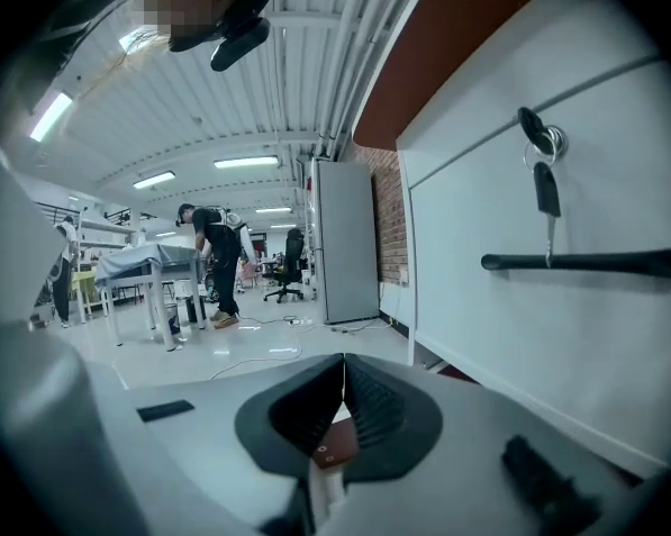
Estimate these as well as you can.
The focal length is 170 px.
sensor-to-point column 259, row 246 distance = 4.21 m.
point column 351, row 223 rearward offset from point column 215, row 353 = 0.49 m.
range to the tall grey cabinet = 1.47 m.
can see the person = Yes.
